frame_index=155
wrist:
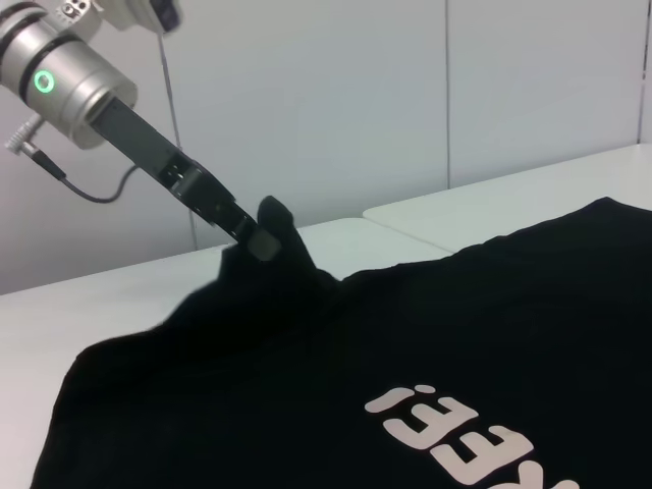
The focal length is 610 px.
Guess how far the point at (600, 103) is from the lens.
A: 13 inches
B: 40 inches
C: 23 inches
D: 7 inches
B
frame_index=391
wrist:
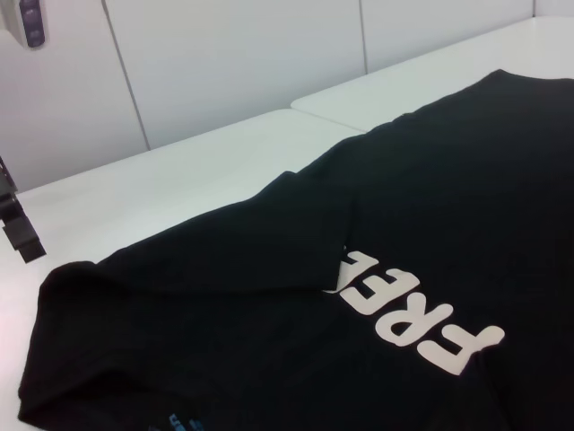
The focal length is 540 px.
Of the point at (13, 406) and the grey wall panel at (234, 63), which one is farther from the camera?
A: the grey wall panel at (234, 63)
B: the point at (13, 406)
A
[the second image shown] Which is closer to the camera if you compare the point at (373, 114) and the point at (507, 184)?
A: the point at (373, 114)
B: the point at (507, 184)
B
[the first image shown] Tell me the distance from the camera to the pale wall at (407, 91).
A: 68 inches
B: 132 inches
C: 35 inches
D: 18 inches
C
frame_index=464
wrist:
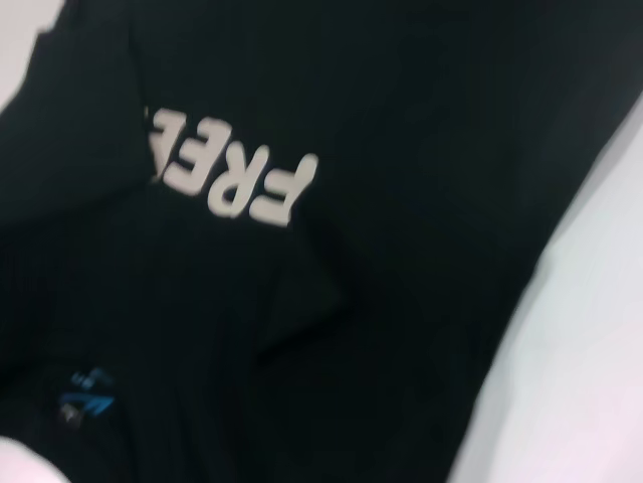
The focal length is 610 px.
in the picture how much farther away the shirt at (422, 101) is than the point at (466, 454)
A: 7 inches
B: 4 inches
B
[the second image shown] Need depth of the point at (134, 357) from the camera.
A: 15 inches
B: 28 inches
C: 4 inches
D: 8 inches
A
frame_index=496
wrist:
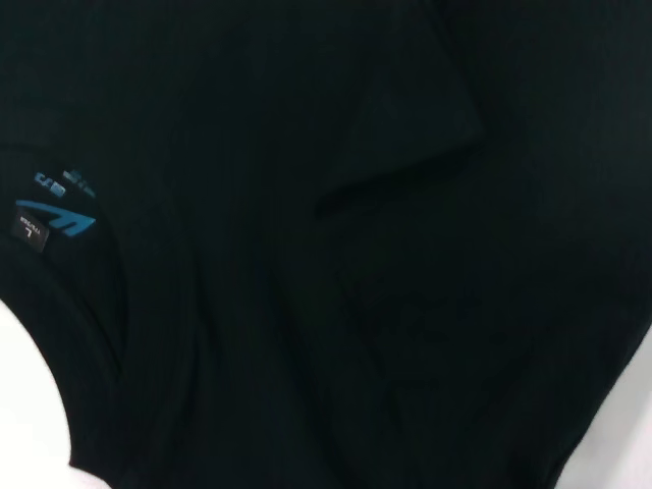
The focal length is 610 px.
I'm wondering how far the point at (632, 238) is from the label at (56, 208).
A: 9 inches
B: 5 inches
A
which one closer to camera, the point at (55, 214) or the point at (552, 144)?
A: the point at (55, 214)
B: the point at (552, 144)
B
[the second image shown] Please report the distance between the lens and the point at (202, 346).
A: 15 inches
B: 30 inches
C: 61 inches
A
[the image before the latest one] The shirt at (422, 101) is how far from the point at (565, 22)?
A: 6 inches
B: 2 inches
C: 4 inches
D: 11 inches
C
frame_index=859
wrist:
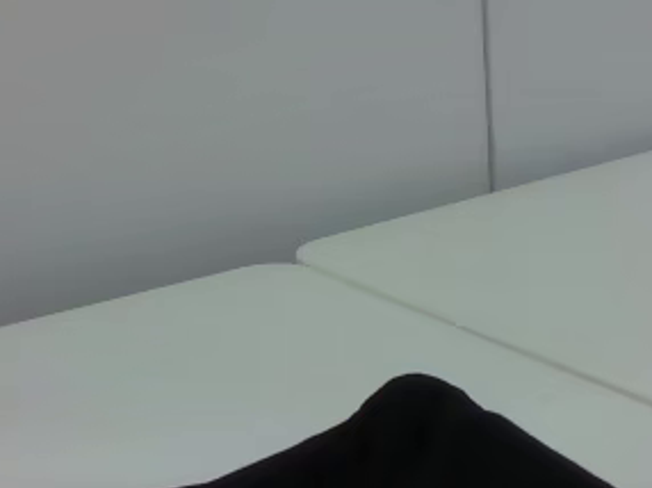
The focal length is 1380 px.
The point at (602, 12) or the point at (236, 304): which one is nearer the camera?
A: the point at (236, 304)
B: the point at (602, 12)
A
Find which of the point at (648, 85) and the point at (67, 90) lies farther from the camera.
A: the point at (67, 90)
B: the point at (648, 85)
B
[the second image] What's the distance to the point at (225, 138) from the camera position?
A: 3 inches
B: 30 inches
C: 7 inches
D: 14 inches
B
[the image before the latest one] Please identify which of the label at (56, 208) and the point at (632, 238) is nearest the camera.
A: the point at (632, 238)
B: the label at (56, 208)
A
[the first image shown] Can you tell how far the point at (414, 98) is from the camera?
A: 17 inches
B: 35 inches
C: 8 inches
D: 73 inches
B
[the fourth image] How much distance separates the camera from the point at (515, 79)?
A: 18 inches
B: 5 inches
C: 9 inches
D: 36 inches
C
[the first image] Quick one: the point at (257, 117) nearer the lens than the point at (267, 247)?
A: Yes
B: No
B
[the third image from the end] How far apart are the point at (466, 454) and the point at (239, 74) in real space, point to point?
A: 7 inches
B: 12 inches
B
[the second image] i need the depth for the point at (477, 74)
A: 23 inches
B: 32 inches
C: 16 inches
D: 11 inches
B
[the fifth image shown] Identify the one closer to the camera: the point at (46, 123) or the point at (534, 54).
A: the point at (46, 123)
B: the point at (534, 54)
A
